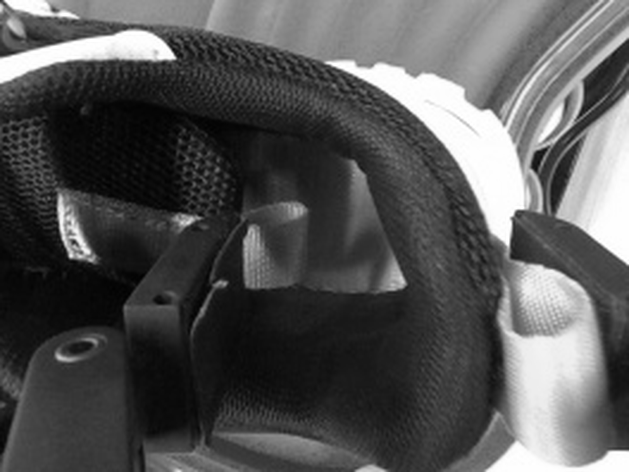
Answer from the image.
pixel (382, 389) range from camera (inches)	3
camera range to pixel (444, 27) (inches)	6
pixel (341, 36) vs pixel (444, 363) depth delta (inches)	3
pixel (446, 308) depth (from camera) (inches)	3
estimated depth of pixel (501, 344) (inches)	3
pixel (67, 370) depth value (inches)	3
